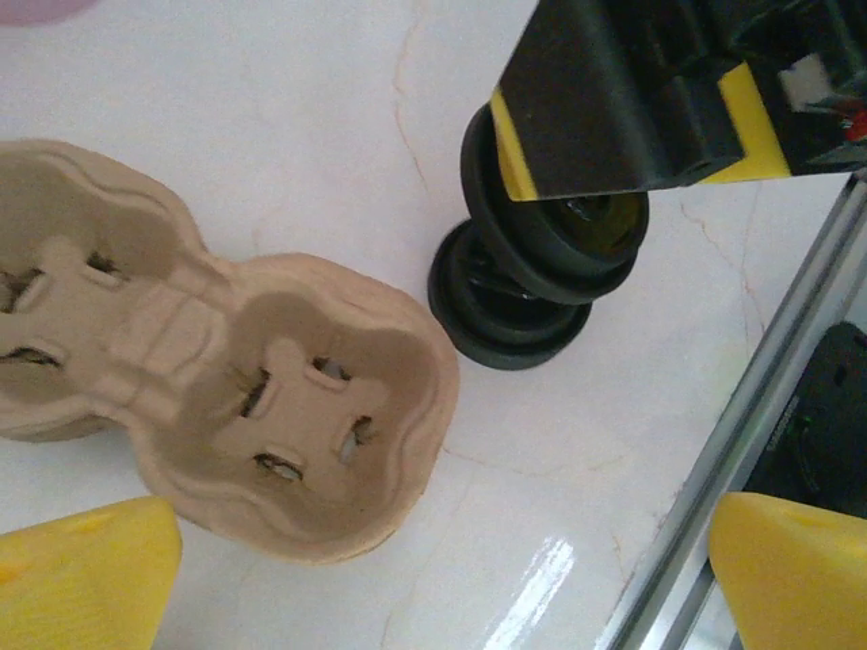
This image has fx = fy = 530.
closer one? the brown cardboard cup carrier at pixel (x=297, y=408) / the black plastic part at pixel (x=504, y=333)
The brown cardboard cup carrier
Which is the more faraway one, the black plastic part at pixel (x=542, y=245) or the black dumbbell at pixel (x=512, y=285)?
The black dumbbell
